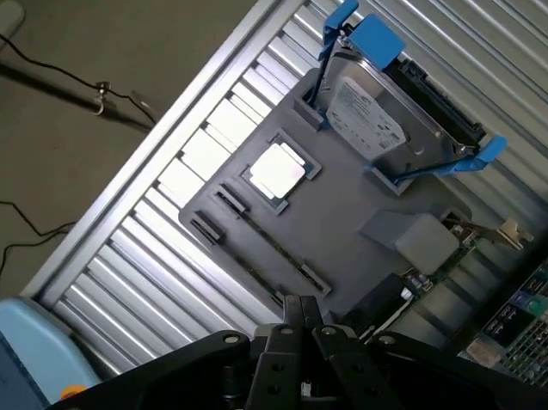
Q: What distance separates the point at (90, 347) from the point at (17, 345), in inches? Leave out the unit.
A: 2.6
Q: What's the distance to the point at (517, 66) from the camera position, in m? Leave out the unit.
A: 0.333
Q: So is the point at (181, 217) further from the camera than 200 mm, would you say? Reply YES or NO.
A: YES
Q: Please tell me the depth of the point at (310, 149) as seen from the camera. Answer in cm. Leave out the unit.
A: 33.6
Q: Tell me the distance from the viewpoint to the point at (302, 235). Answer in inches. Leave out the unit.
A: 13.3
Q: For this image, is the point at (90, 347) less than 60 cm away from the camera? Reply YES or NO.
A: YES
